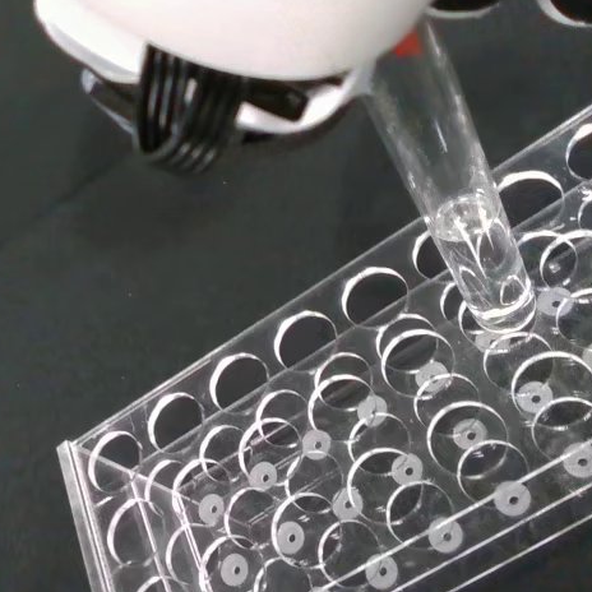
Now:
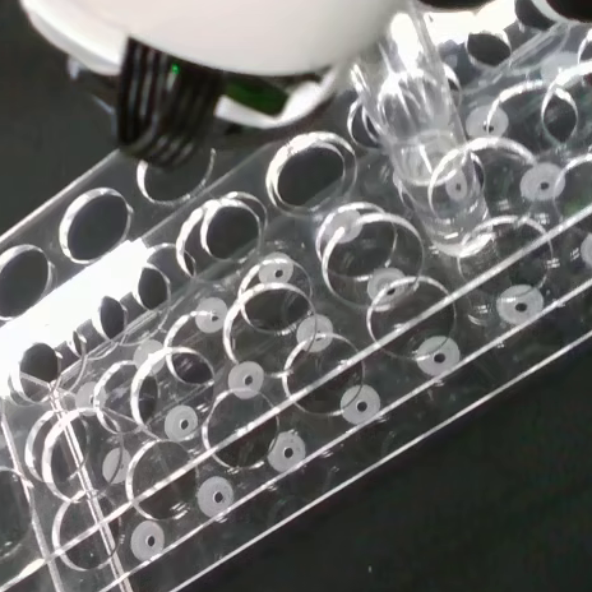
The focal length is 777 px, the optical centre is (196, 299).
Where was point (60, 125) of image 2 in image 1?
[185, 265]
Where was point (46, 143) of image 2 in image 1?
[172, 280]
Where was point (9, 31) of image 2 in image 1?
[141, 180]
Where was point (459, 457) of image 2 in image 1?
[531, 586]
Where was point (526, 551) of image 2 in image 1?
out of view
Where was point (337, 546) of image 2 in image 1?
out of view
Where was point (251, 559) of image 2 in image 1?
out of view
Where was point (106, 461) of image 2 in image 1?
[225, 565]
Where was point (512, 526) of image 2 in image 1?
out of view
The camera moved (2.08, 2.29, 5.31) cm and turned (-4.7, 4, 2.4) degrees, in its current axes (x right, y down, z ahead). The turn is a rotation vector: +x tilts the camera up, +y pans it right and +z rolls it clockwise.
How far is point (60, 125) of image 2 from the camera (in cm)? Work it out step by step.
In image 1: (185, 265)
Lens distortion: small
Corrected for the turn = (185, 265) rotated by (4.7, -4, -2.4) degrees = (128, 202)
Shift in y = 202 − 125 = 77 px
Pixels from centre = 202 − 299 = -97 px
Depth = (focal length × move down − pixels from centre × move ahead) / shift = (777 × 2.29 − (-97) × 5.31) / 77 = (1779.33 − (-515.07)) / 77 = 2294.4 / 77 = 29.8 cm
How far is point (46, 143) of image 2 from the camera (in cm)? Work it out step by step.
In image 1: (172, 280)
Lens distortion: small
Corrected for the turn = (172, 280) rotated by (4.7, -4, -2.4) degrees = (115, 218)
Shift in y = 218 − 143 = 75 px
Pixels from centre = 218 − 299 = -81 px
Depth = (focal length × move down − pixels from centre × move ahead) / shift = (777 × 2.29 − (-81) × 5.31) / 75 = (1779.33 − (-430.11)) / 75 = 2209.44 / 75 = 29.5 cm
